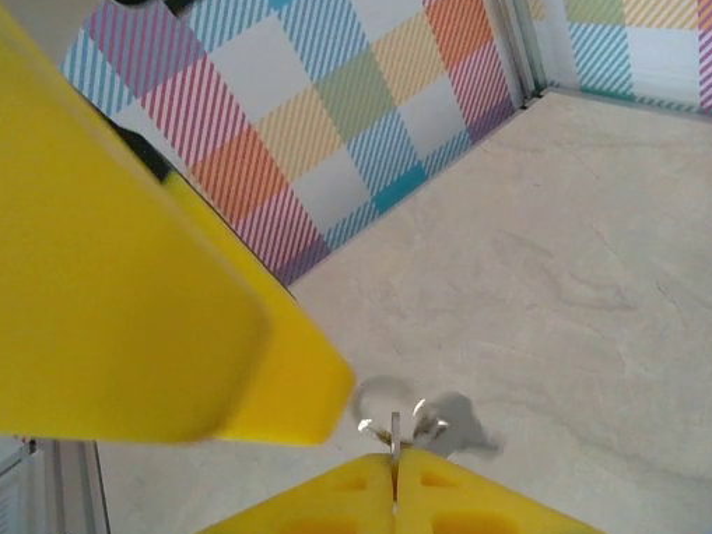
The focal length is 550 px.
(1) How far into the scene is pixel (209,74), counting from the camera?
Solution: ~59.8 cm
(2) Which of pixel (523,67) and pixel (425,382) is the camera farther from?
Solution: pixel (523,67)
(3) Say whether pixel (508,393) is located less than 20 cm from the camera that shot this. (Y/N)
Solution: N
